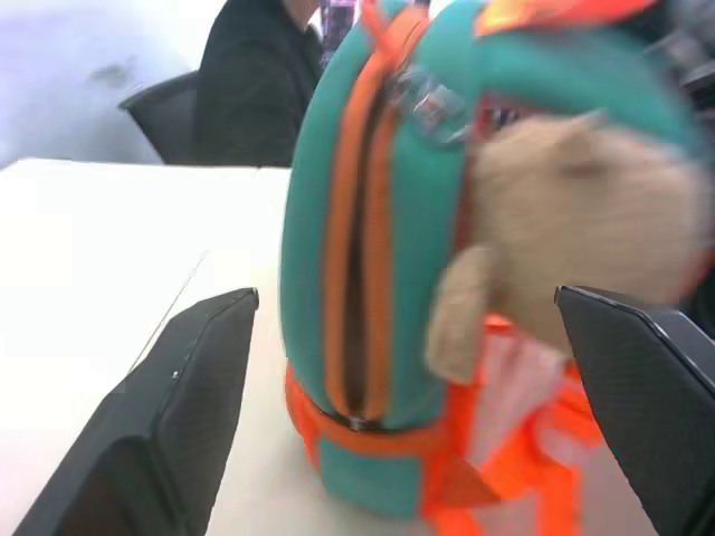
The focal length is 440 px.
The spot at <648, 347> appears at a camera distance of 2.8 inches.
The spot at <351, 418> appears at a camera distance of 7.4 inches.
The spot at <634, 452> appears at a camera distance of 2.9 inches.
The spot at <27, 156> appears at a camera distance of 28.0 inches.
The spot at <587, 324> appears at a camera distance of 3.6 inches.
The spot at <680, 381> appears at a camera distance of 2.5 inches.
